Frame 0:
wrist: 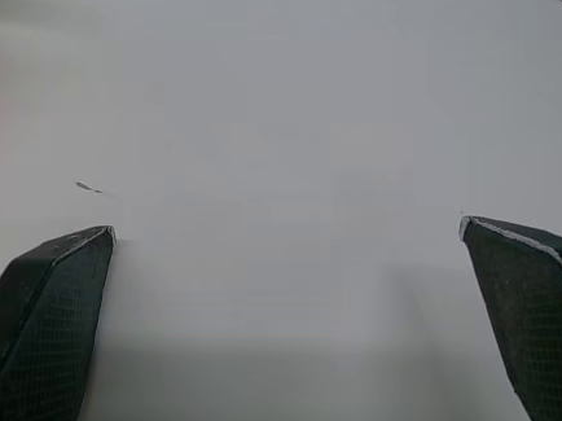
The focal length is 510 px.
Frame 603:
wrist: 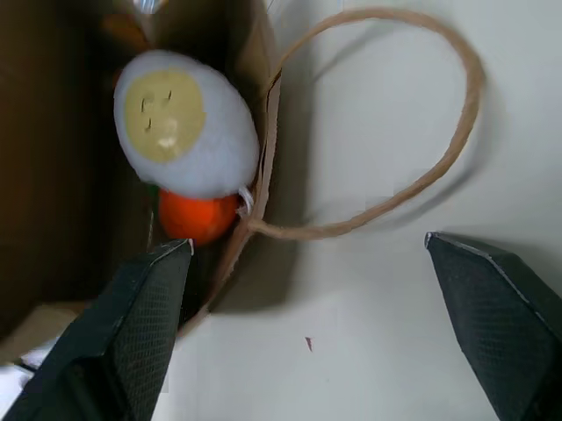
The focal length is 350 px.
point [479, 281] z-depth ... 7.6 centimeters.
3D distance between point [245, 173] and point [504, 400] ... 10.6 centimeters.
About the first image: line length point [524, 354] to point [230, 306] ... 5.5 centimeters.
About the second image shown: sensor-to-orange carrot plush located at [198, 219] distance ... 15.6 centimeters.
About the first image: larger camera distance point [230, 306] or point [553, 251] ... Point [230, 306].
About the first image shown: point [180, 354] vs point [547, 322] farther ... Point [180, 354].
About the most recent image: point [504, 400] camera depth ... 6.9 centimeters.
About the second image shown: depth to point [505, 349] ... 6.8 centimeters.
